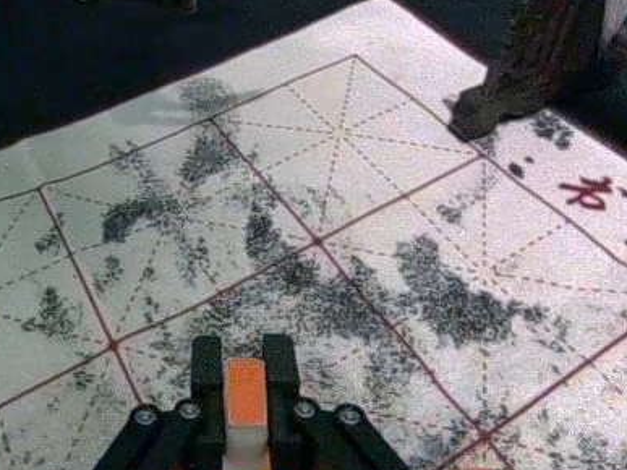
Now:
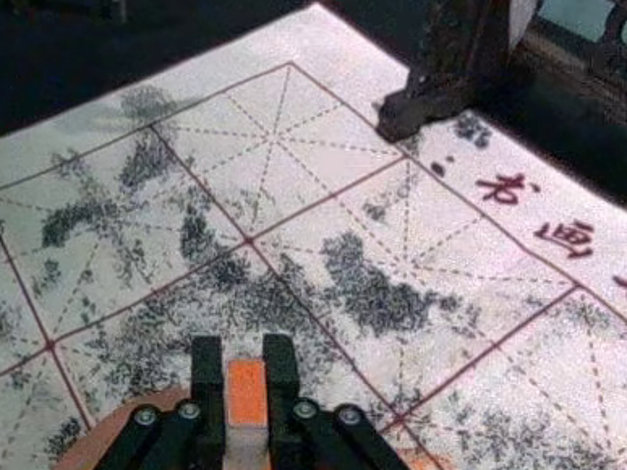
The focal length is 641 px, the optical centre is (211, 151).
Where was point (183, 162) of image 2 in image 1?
[246, 158]
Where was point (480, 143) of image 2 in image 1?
[561, 143]
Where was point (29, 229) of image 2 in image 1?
[89, 223]
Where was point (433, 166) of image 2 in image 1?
[511, 166]
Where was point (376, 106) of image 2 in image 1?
[449, 102]
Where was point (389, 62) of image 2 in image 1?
[461, 57]
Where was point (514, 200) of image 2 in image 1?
[601, 205]
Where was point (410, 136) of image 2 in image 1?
[485, 135]
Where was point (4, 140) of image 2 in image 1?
[61, 131]
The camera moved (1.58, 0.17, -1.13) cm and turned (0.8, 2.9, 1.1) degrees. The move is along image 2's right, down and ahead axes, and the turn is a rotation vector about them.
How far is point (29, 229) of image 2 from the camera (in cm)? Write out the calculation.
Match in image 1: (89, 223)
Lens distortion: small
Corrected for the turn = (89, 223) rotated by (-0.8, -2.9, -1.1) degrees = (56, 236)
Disparity in x = 56 - 29 = 27 px
Pixels from centre = 56 - 211 = -155 px
Depth = (focal length * move right - pixels from centre * move ahead) / disparity = (641 * 1.58 - (-155) * (-1.13)) / 27 = (1012.78 - 175.15) / 27 = 837.63 / 27 = 31.0 cm
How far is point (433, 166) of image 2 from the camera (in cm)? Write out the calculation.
Match in image 1: (511, 166)
Lens distortion: small
Corrected for the turn = (511, 166) rotated by (-0.8, -2.9, -1.1) degrees = (473, 169)
Disparity in x = 473 - 433 = 40 px
Pixels from centre = 473 - 211 = 262 px
Depth = (focal length * move right - pixels from centre * move ahead) / disparity = (641 * 1.58 - 262 * (-1.13)) / 40 = (1012.78 - (-296.06)) / 40 = 1308.84 / 40 = 32.7 cm
